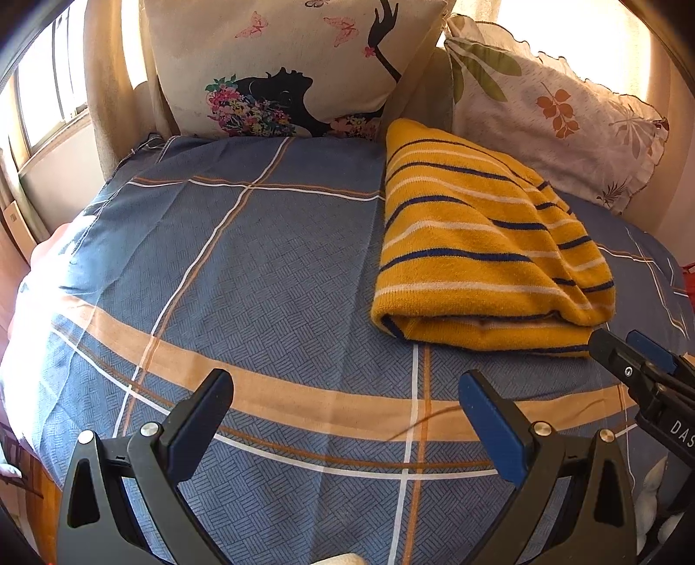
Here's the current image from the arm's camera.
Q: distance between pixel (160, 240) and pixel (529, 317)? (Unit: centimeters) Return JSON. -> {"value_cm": 32.4}
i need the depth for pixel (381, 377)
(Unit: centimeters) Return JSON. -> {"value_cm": 14.8}
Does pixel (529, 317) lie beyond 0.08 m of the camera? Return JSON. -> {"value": true}
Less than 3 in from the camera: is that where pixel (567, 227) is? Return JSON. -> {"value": false}
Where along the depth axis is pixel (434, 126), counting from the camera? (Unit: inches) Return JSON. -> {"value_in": 13.9}
